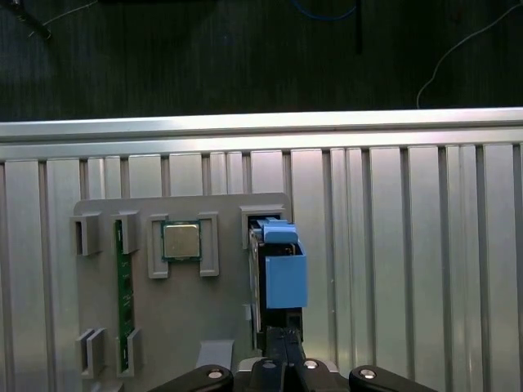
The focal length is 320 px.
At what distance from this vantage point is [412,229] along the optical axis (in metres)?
0.324

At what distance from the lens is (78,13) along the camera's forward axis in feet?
3.556

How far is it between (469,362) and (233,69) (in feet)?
3.391

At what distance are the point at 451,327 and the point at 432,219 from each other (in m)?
0.114

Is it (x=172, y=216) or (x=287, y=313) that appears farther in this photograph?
(x=172, y=216)

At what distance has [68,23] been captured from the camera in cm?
108.4

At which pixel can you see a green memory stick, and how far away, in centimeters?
(124, 286), 29.0 centimeters

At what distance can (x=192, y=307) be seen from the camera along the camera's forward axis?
30.9cm

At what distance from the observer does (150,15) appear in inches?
43.11

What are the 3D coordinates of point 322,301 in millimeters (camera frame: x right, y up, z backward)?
(61, -101, -321)

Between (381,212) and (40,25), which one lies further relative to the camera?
(40,25)

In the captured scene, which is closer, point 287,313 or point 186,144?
point 287,313

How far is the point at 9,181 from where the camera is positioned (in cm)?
30.5

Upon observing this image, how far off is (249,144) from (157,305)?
179 mm

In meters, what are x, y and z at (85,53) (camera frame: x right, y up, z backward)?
(-0.600, 0.497, -1.089)

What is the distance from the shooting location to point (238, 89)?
1097mm

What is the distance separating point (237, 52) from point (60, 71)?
608mm

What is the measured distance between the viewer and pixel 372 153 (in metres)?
0.322

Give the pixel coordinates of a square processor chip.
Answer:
(181, 242)
